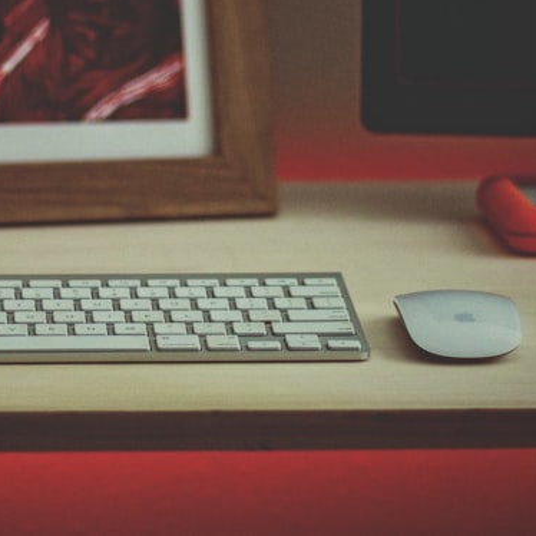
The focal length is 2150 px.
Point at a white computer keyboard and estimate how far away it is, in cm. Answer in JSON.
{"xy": [66, 320], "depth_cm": 102.6}
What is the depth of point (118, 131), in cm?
125.7
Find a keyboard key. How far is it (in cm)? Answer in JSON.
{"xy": [50, 344], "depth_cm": 100.4}
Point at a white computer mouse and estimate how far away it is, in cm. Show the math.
Position in the image: (460, 323)
Edges: (400, 314), (522, 331)
Apparent size = sqrt((522 - 400)^2 + (331 - 314)^2) = 123 px
True size: about 5.8 cm
Distance from the camera = focal length * true size / apparent size = 2150 * 5.8 / 123 = 101.4 cm
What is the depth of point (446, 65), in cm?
123.1
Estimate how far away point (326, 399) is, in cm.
95.8
